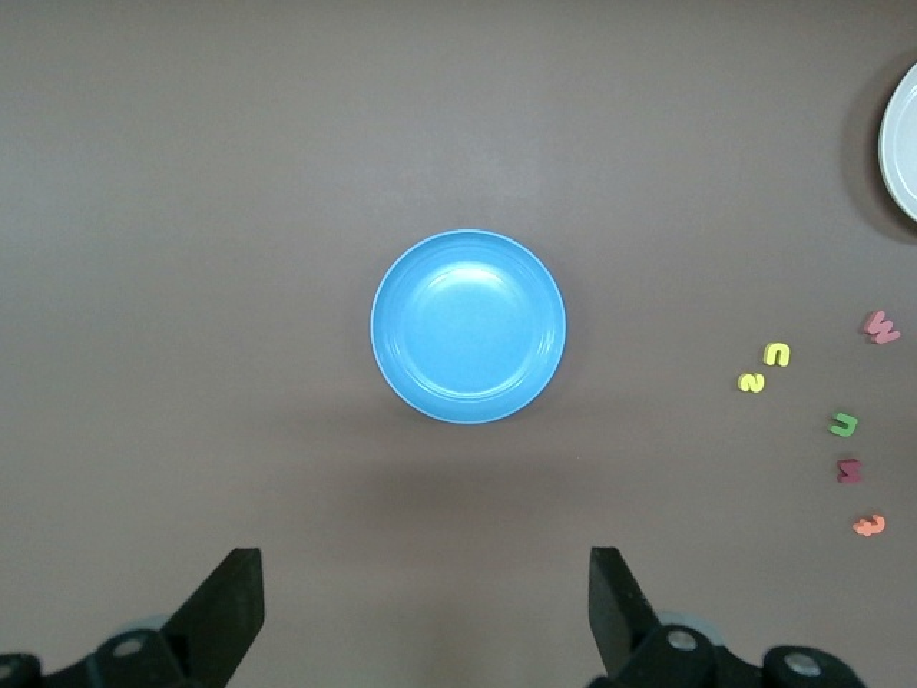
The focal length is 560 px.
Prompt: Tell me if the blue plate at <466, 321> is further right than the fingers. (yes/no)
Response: yes

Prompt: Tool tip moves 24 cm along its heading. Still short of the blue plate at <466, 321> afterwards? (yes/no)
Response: yes

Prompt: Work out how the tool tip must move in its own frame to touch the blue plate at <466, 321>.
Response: 1.3 cm right, 5.5 cm up and 42.2 cm forward

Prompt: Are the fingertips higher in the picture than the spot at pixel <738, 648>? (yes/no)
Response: yes

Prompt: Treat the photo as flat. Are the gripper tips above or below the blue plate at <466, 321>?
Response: below

